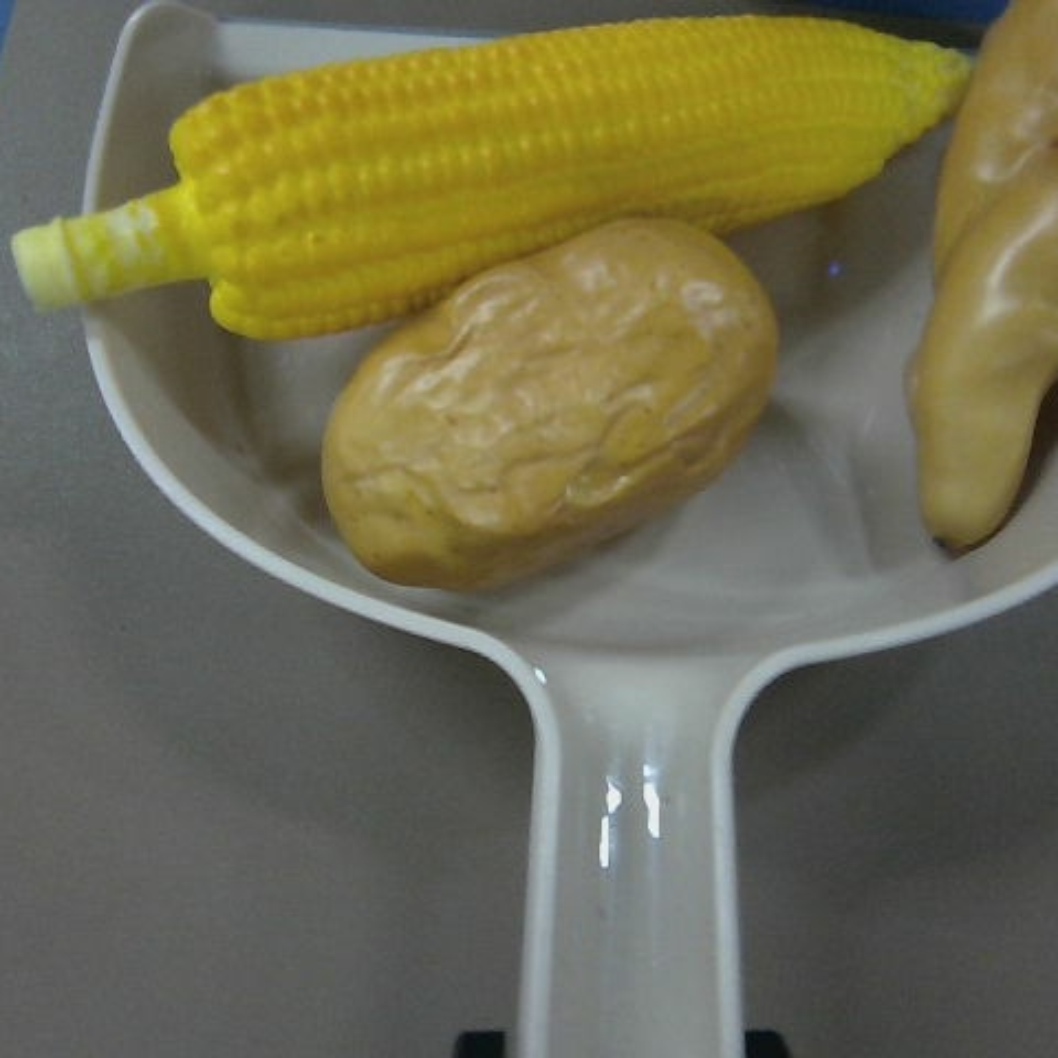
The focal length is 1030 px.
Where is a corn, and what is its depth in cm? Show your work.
Position in the image: (349, 188)
Opposite edges: (466, 46), (512, 257)
Apparent size = √((512 - 466)² + (257 - 46)²) = 216 px
Actual size ≈ 3.8 cm
Depth = focal length · actual size / apparent size = 1030 · 3.8 / 216 = 18.1 cm
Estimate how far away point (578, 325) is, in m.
0.18
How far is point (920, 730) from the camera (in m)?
0.22
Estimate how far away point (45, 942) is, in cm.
21.3
